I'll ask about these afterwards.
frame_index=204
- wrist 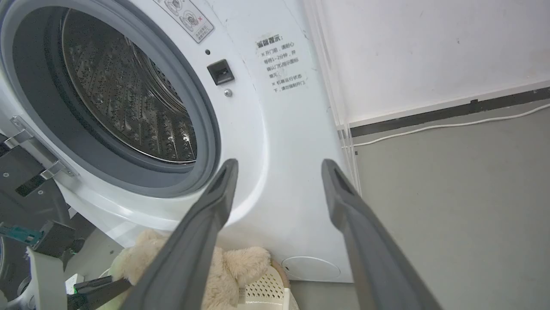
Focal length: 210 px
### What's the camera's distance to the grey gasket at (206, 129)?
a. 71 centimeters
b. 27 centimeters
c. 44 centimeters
b

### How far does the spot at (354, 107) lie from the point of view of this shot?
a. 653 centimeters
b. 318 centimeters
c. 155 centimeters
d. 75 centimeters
d

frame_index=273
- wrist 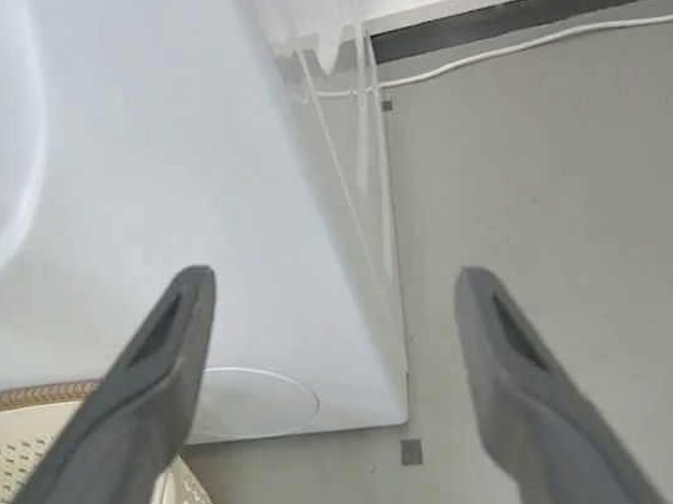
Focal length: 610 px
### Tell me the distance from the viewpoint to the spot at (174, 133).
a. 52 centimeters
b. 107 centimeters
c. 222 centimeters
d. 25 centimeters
d

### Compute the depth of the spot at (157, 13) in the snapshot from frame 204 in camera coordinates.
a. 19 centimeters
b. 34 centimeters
a

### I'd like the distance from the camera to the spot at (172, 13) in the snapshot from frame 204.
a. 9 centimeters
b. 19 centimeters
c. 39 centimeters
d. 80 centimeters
b

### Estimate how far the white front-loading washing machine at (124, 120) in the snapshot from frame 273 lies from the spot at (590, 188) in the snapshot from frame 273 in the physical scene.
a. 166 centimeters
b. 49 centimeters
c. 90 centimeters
b

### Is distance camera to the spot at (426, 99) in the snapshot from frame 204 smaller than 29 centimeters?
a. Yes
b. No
b

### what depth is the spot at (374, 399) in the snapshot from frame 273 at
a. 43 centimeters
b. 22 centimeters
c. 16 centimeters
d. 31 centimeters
a

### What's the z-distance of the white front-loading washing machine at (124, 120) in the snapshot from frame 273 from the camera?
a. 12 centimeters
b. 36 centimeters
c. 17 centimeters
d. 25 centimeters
d

